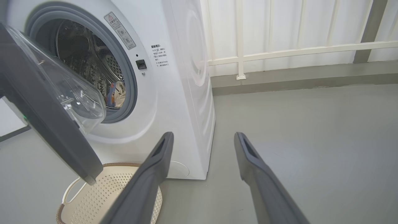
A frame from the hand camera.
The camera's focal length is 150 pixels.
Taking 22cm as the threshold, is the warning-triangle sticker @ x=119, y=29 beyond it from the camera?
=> Yes
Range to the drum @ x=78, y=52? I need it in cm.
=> 58.2cm
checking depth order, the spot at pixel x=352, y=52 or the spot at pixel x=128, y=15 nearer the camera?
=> The spot at pixel x=128, y=15
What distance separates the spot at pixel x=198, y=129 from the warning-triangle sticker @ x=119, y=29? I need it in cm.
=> 32.5cm
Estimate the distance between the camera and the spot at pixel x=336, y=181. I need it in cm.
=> 46.7cm
